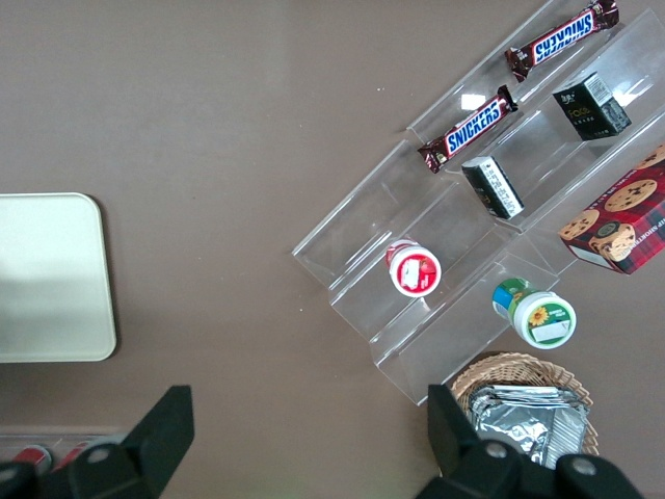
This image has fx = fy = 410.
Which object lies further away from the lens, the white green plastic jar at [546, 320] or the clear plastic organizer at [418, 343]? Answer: The clear plastic organizer
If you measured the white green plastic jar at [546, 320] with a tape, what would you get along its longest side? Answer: 8.1 centimeters
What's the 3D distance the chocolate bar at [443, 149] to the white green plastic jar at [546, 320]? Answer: 23.4 centimeters
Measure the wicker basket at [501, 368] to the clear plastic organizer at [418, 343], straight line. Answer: 17.4 centimeters
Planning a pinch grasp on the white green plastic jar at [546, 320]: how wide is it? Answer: 4.8 centimeters
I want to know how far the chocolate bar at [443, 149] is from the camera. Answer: 50.1 centimeters
